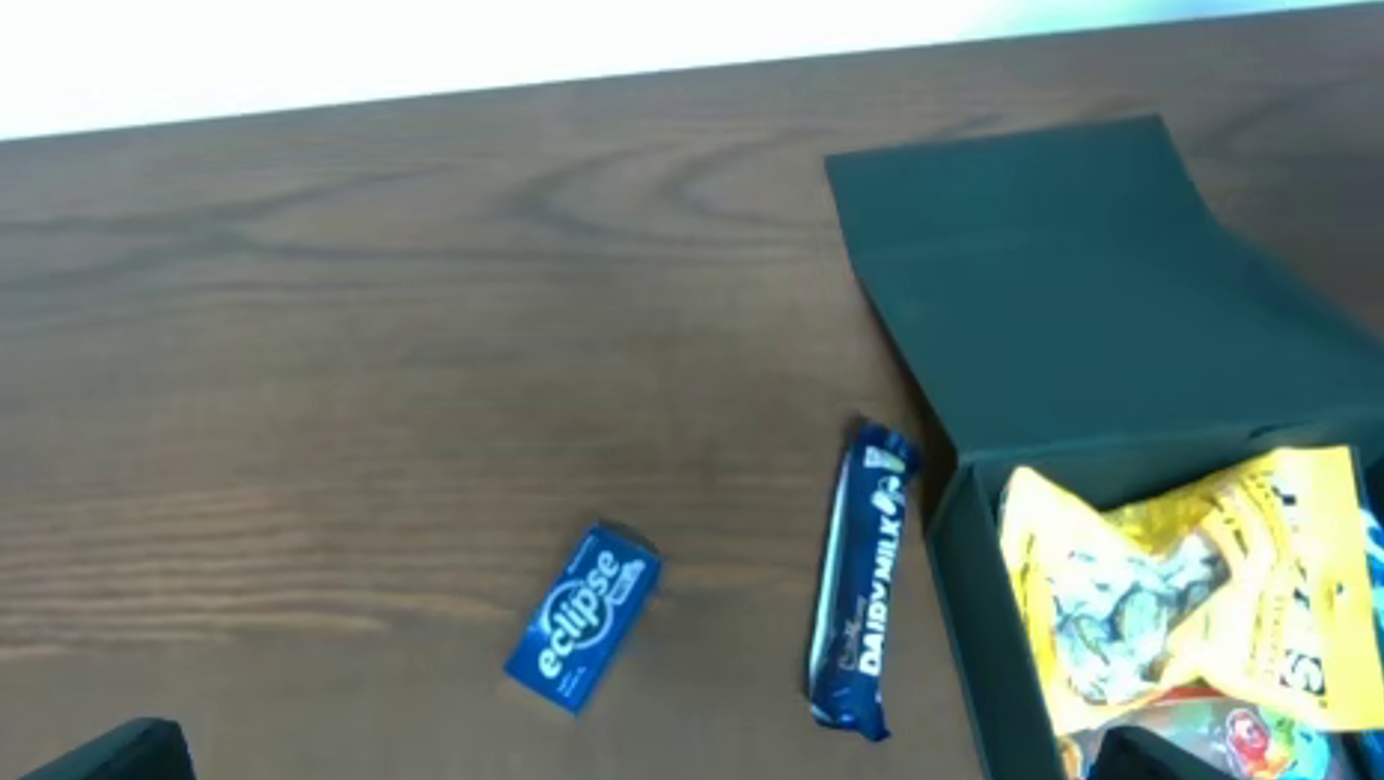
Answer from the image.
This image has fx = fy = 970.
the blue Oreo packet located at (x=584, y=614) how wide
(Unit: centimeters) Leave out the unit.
3.7
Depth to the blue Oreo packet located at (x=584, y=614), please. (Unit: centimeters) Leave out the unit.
43.1
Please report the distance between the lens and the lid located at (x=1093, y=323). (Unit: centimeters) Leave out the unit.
46.7
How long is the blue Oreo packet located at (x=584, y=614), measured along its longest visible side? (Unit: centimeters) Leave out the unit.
7.8
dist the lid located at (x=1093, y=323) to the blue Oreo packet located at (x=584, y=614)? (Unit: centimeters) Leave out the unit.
28.2
